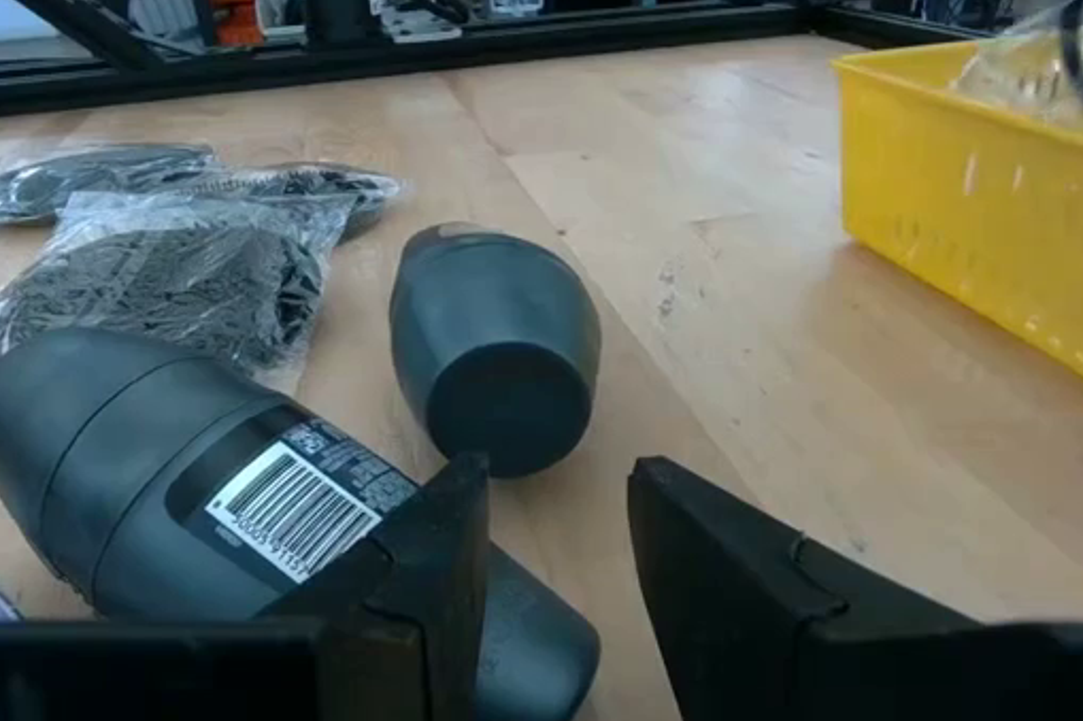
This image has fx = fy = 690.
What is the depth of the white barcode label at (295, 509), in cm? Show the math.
Physical size: about 1.4 cm
Edges: (260, 554), (322, 475)
Apparent size = sqrt((322 - 260)^2 + (554 - 475)^2) = 100 px
Depth = focal length * physical size / apparent size = 690 * 1.4 / 100 = 9.7 cm
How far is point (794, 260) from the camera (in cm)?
22.8
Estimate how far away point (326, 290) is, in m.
0.227
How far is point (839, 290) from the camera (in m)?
0.211
